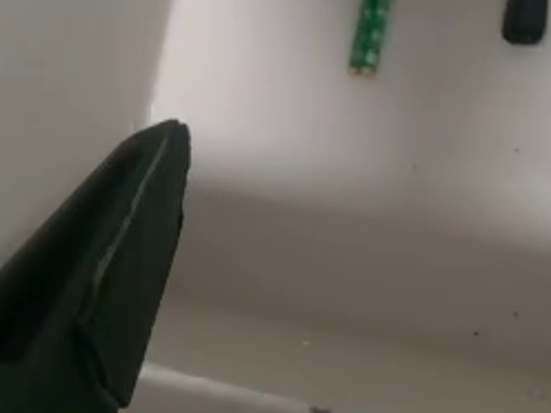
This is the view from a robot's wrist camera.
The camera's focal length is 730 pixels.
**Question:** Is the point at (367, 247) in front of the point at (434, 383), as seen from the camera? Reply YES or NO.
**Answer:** NO

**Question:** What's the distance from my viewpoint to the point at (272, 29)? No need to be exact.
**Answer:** 39cm

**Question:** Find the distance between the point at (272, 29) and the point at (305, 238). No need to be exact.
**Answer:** 11cm

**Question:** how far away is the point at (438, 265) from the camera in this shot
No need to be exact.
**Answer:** 36cm

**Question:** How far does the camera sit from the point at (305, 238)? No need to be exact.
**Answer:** 38cm

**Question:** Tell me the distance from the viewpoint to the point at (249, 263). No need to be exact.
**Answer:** 39cm

